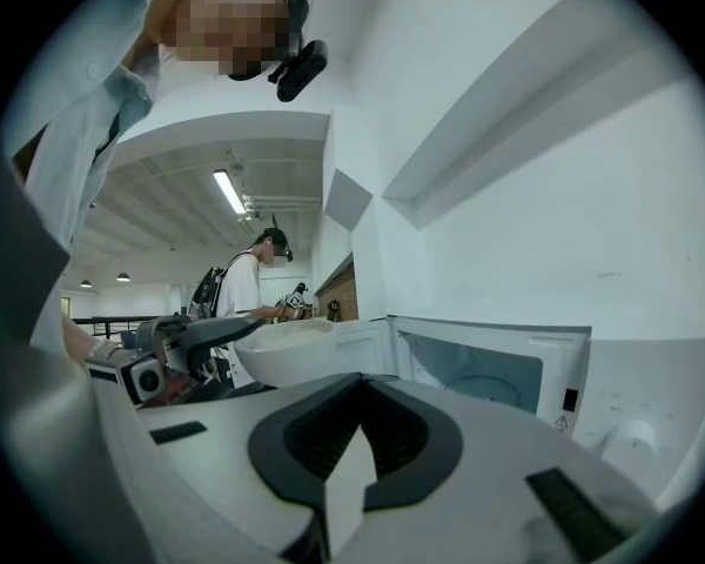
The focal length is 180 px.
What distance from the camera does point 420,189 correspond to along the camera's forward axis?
62.9 cm

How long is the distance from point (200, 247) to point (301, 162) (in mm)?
3915

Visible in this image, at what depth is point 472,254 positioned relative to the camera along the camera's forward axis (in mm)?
452

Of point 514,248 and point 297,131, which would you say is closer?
point 514,248

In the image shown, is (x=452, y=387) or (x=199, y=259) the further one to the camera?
(x=199, y=259)

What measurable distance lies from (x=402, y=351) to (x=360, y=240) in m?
0.64

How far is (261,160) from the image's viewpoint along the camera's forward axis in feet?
6.42

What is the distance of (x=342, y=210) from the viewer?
0.89 metres

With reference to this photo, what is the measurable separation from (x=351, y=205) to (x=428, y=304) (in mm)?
566

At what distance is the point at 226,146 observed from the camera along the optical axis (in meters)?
1.63

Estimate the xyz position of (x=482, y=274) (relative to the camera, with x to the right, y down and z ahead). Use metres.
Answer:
(0.359, -0.023, 0.424)

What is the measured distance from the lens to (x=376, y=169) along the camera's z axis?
688 mm

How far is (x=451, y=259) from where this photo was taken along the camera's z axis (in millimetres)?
534

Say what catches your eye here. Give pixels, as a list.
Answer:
- bowl (287,347)

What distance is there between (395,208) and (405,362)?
57.9 centimetres

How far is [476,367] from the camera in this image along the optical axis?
0.40 metres

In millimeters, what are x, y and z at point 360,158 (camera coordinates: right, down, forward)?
(29, -539, 684)

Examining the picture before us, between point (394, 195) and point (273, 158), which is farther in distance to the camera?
point (273, 158)
